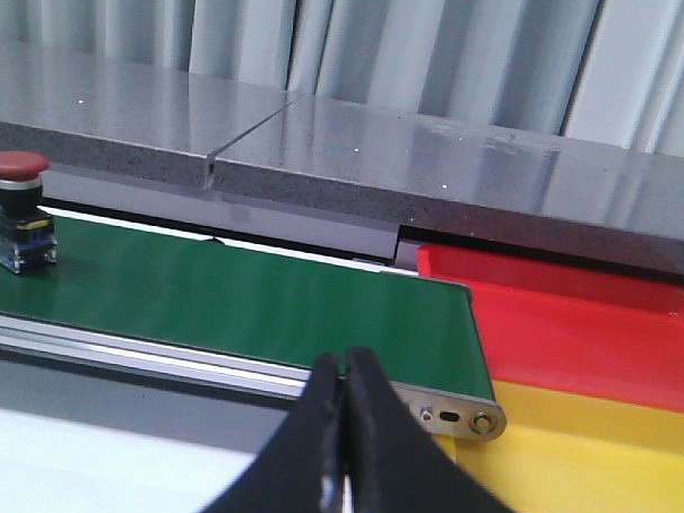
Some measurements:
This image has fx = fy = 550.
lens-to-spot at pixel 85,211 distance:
27.5in
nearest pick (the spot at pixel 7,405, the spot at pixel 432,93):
the spot at pixel 7,405
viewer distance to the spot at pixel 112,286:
15.5in
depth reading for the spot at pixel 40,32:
45.8in
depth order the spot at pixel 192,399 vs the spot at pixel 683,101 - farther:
the spot at pixel 683,101
